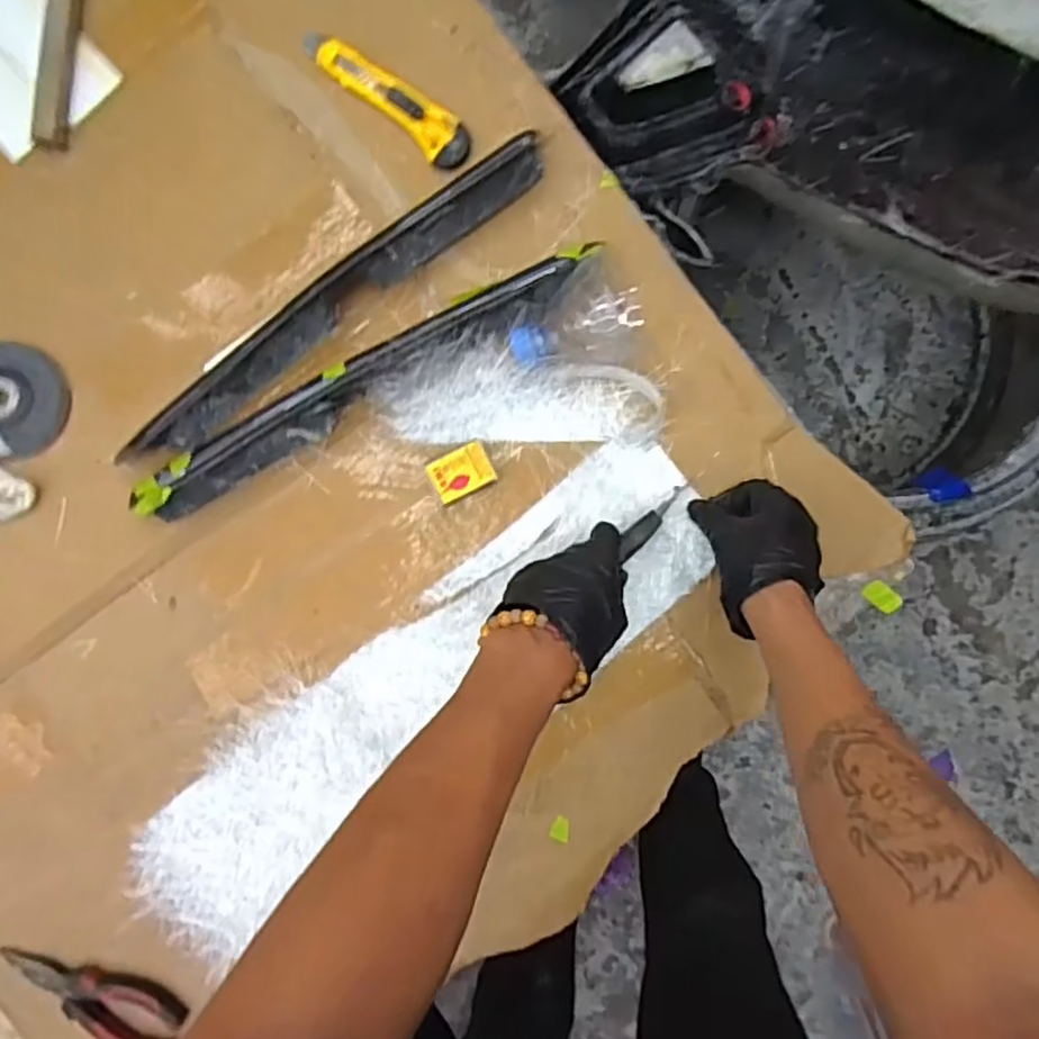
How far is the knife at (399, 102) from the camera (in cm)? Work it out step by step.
Edge pixels: (314, 35), (462, 164)
Actual span parallel to the image plane ≈ 15.9 cm
Apparent span = √((462 − 314)² + (164 − 35)²) = 196 px
Focal length ≈ 730 px
Depth = focal length × actual span / apparent span = 730 × 15.9 / 196 = 59.2 cm
